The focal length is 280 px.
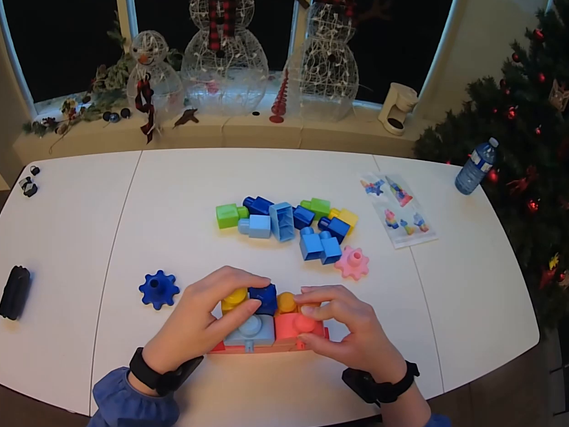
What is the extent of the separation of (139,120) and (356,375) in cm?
138.7

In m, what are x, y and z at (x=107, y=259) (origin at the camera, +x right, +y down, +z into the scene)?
(-0.321, 0.083, 0.435)

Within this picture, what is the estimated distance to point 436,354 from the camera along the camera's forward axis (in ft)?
1.365

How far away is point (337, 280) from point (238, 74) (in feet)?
3.562

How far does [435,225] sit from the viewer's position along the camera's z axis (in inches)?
23.46

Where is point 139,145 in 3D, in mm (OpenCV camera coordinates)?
(-671, -327, 1156)

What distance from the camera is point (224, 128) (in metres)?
1.309

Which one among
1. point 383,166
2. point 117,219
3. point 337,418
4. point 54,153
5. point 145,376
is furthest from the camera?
point 54,153

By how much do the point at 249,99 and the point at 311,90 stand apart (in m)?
0.302

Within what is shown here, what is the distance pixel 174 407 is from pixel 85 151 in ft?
4.244

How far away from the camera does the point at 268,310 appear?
0.307m

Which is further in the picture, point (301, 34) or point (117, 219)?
point (301, 34)

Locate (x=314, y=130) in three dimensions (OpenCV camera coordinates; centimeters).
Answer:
(15.6, -41.8, 136.6)

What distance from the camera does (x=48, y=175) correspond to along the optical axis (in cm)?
51.7

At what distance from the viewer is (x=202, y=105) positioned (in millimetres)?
1288

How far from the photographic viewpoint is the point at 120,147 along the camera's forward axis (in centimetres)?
113.1

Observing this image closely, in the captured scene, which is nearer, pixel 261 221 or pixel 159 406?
pixel 159 406

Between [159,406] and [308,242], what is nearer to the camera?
[159,406]

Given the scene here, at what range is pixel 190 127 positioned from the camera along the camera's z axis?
4.160ft

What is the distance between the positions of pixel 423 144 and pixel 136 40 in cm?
135.3

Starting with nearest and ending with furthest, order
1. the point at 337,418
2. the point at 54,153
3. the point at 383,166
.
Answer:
the point at 337,418 → the point at 383,166 → the point at 54,153

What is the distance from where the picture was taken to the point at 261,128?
1346mm

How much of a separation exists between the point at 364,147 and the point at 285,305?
1298 millimetres
